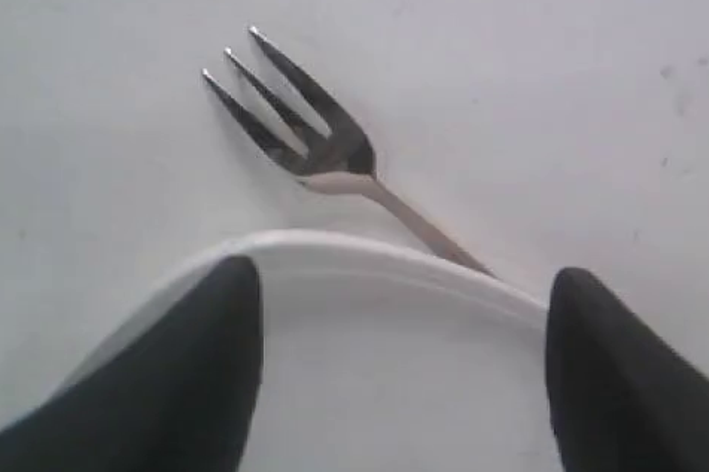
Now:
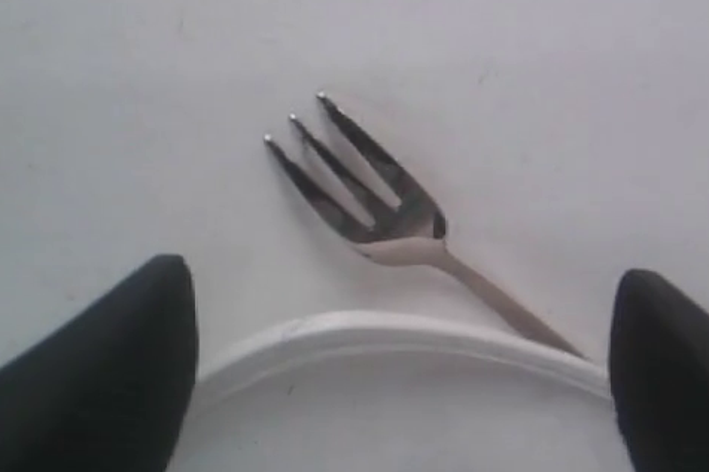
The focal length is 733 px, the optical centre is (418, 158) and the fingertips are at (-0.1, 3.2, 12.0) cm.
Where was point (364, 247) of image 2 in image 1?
[302, 178]
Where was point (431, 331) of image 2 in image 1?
[364, 255]
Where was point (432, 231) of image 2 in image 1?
[364, 163]
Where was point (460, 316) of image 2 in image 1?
[391, 239]
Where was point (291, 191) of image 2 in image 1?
[228, 122]
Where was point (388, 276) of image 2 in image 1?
[322, 201]
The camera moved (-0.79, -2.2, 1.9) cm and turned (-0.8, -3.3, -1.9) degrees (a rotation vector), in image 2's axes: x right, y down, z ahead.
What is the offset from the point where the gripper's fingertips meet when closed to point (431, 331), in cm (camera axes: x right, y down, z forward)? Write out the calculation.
In image 1: (364, 255)
Lens distortion: small
Corrected for the turn = (364, 255) rotated by (0.8, 3.3, 1.9) degrees = (403, 243)
Shift in y = 243 - 331 = -88 px
Pixels from centre = 243 - 158 = 85 px
Depth = (focal length * move down - pixels from centre * move ahead) / shift = (733 * (-2.2) - 85 * 1.9) / (-88) = (-1612.6 - 161.5) / (-88) = -1774.1 / (-88) = 20.2 cm
Right of the camera = (x - centre x) * depth / focal length = (431 - 418) * 20.2 / 733 = 0.4 cm
Down from the camera = (y - centre y) * depth / focal length = (331 - 158) * 20.2 / 733 = 4.8 cm
From the fingertips = (right, down, depth) - fingertips = (0.4, 4.8, 20.2) - (-0.1, 3.2, 12.0) = (0.5, 1.6, 8.2) cm
Between the fingers? no
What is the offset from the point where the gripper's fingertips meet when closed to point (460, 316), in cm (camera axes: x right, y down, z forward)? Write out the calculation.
In image 1: (391, 239)
Lens distortion: small
Corrected for the turn = (391, 239) rotated by (0.8, 3.3, 1.9) degrees = (431, 228)
Shift in y = 228 - 316 = -88 px
Pixels from centre = 228 - 158 = 70 px
Depth = (focal length * move down - pixels from centre * move ahead) / shift = (733 * (-2.2) - 70 * 1.9) / (-88) = (-1612.6 - 133) / (-88) = -1745.6 / (-88) = 19.8 cm
Right of the camera = (x - centre x) * depth / focal length = (460 - 418) * 19.8 / 733 = 1.1 cm
Down from the camera = (y - centre y) * depth / focal length = (316 - 158) * 19.8 / 733 = 4.3 cm
From the fingertips = (right, down, depth) - fingertips = (1.1, 4.3, 19.8) - (-0.1, 3.2, 12.0) = (1.2, 1.1, 7.8) cm
Between the fingers? no
